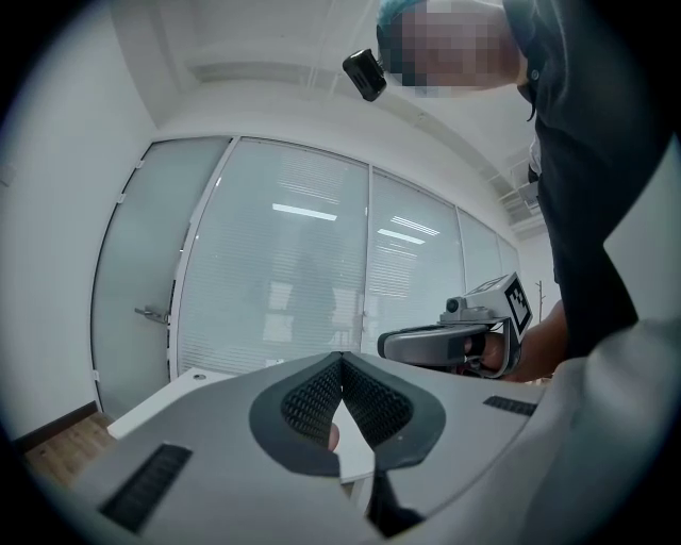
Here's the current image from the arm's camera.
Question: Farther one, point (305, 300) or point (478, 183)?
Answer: Point (478, 183)

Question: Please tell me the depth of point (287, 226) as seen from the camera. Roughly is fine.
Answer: 89 cm

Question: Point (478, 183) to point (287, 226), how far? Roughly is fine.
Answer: 262 cm

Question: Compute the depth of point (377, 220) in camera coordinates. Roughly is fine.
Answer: 107 cm

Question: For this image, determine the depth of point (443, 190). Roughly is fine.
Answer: 136 cm

